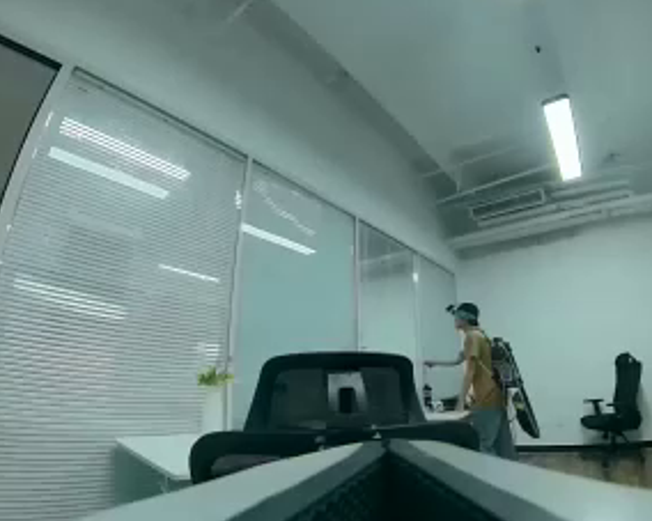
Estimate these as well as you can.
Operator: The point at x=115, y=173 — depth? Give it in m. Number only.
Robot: 1.49
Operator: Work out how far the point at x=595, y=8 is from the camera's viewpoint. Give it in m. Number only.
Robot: 1.57
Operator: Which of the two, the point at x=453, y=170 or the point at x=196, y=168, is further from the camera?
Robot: point at x=453, y=170
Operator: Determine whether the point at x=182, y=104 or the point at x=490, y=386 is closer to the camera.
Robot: point at x=182, y=104
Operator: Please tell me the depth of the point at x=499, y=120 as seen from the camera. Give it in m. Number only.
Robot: 2.86
